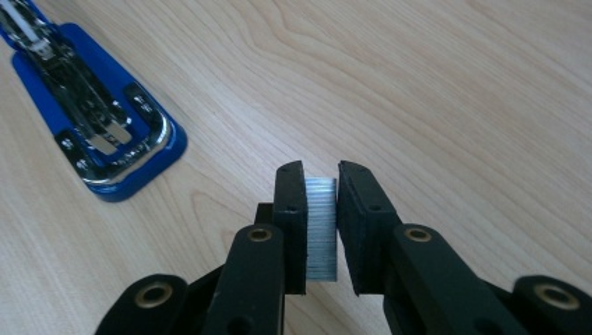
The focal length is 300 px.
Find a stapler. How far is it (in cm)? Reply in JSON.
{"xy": [120, 137], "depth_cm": 14.2}
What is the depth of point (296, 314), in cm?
13.7
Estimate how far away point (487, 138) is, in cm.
16.7
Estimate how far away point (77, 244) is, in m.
0.15
